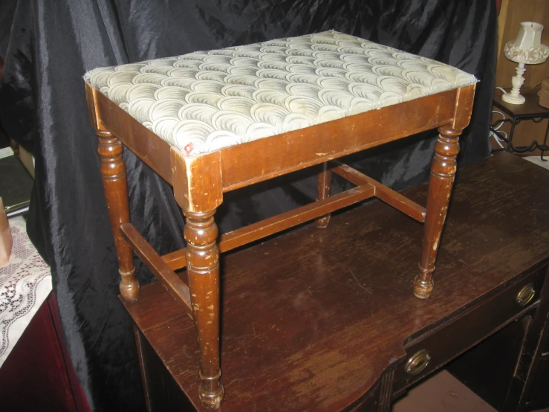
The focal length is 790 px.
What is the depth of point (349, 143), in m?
1.31
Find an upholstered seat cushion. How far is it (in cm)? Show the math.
Position in the image: (268, 88)
Edge pixels: (96, 88), (473, 76)
Apparent size = sqrt((473 - 96)^2 + (88 - 76)^2) = 377 px
Real size: about 63.1 cm
Distance from the camera = focal length * real size / apparent size = 790 * 63.1 / 377 = 132.2 cm
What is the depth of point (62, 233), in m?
1.54
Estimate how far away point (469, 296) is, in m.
1.61
